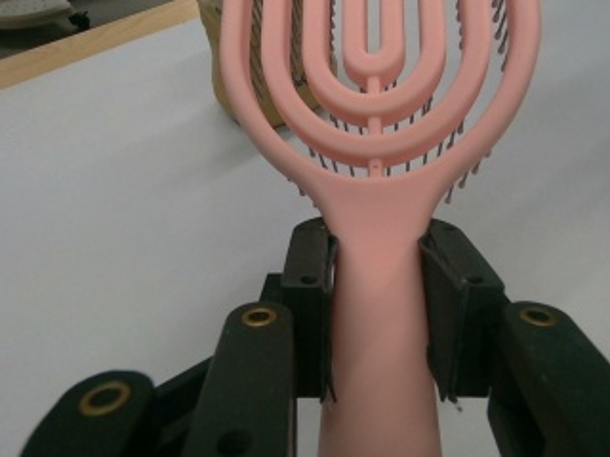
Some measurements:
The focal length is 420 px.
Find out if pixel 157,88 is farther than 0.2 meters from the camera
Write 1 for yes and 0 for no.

1

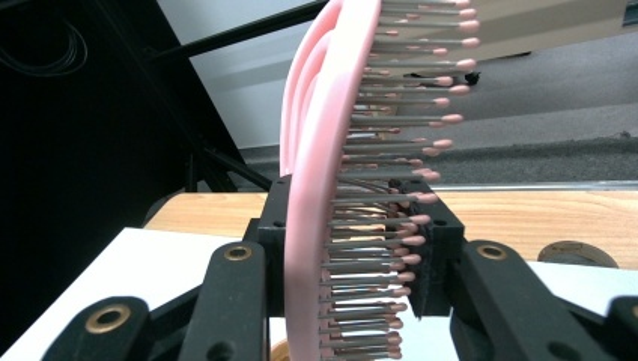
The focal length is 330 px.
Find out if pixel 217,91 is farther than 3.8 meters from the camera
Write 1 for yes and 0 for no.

0

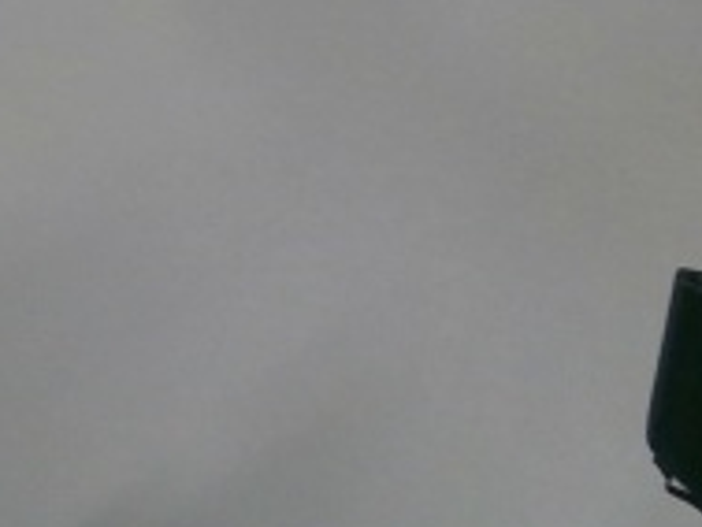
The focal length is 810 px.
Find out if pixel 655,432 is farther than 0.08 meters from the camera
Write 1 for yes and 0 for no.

1

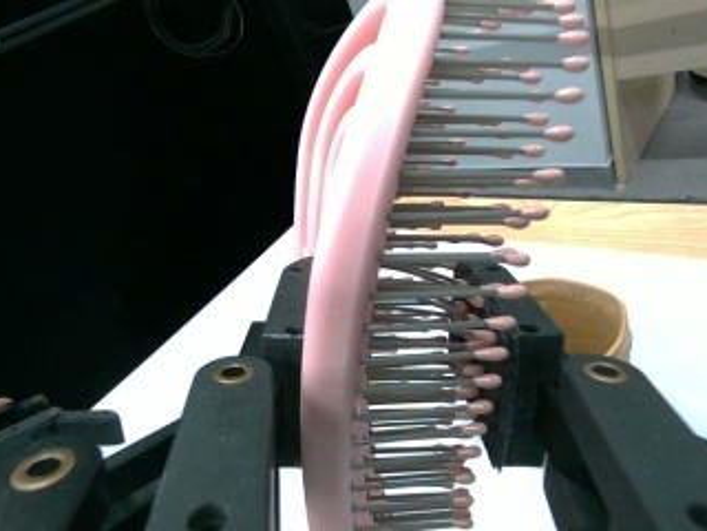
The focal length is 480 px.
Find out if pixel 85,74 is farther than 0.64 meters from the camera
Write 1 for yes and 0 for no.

1

